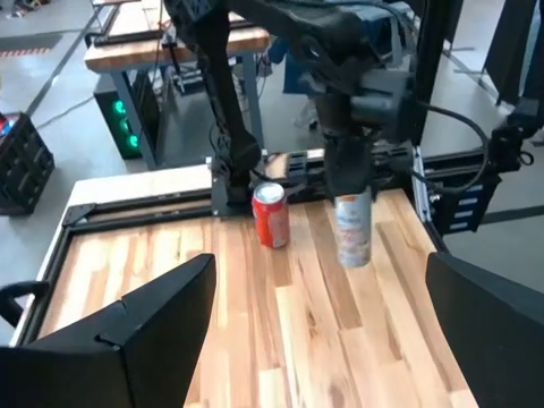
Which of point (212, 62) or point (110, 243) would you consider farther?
point (110, 243)

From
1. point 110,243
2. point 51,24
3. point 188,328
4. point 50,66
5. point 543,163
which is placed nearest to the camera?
point 188,328

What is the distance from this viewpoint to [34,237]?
6.693ft

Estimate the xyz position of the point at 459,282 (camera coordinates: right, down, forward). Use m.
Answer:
(0.046, 0.019, 0.087)

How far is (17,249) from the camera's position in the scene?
1990 millimetres

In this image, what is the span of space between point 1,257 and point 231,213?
177.8 centimetres

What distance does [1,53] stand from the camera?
155.95 inches

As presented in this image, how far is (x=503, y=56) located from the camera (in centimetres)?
253.8

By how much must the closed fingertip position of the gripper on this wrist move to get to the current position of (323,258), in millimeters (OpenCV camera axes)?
(83, 85, 590)

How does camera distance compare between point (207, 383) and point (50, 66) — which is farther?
point (50, 66)

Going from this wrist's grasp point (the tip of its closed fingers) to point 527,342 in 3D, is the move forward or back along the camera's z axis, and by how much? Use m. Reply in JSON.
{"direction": "back", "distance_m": 0.043}

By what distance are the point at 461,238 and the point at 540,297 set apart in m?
1.952

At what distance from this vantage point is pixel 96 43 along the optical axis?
1616mm

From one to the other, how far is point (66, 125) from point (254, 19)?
9.381 feet

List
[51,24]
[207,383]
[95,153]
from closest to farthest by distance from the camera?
[207,383] < [95,153] < [51,24]

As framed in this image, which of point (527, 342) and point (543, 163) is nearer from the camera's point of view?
point (527, 342)

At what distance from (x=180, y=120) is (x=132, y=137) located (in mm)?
322

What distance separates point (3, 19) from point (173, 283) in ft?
20.472

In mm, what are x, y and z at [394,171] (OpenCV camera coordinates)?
(270, -71, 790)

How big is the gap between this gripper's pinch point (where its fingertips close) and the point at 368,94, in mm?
345

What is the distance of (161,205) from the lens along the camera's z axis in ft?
2.738

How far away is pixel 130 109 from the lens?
1.742 m

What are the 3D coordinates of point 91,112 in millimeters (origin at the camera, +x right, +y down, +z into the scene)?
(-1425, -721, 2971)

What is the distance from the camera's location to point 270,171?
2.906 feet

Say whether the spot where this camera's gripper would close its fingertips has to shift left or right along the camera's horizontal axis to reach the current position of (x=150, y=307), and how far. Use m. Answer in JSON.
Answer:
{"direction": "left", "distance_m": 0.039}

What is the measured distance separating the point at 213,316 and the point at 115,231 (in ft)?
1.044

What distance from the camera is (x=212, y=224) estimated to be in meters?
0.789
